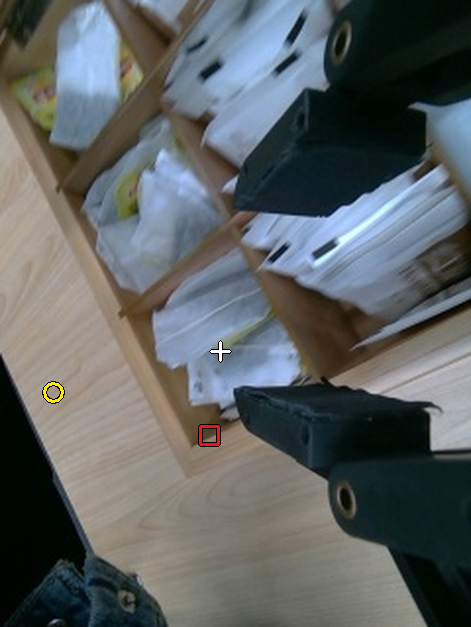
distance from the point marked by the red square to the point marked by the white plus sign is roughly 3.7 centimeters
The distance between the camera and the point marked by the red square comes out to 18.1 centimeters.
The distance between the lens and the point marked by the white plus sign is 18.6 centimeters.
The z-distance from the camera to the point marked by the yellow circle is 34.4 centimeters.
